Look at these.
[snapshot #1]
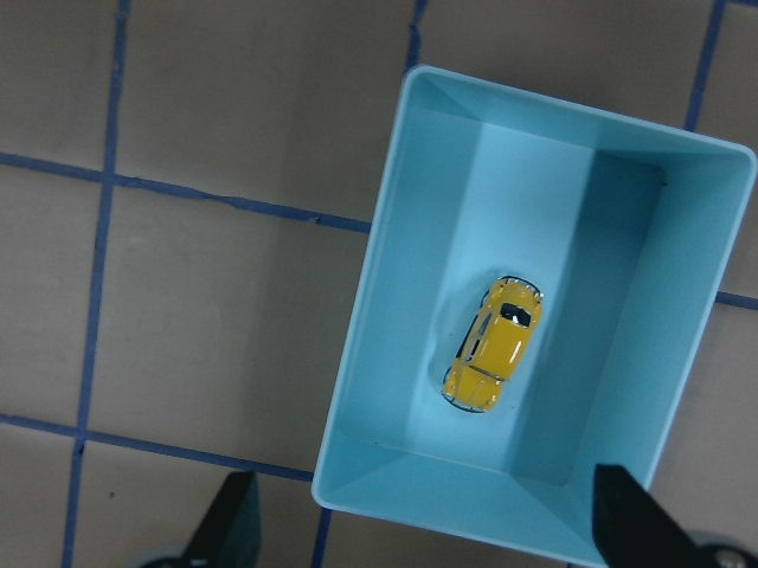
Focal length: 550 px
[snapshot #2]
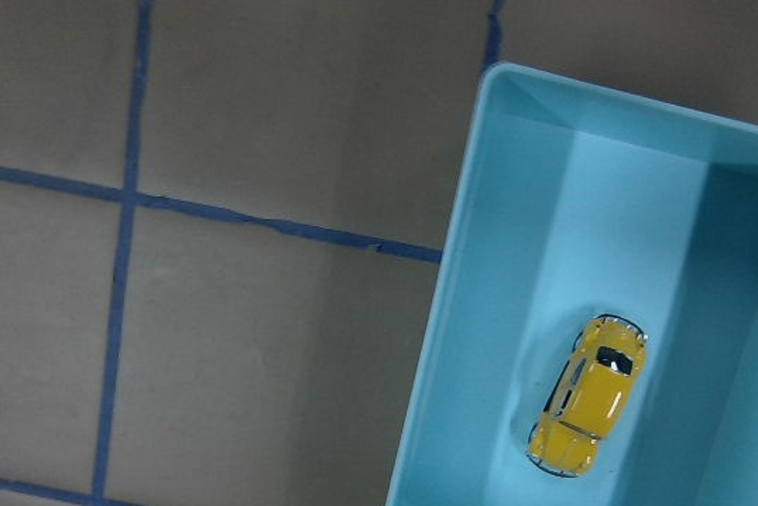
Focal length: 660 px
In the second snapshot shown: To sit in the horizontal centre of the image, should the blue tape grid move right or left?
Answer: Right
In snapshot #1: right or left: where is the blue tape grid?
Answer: Left
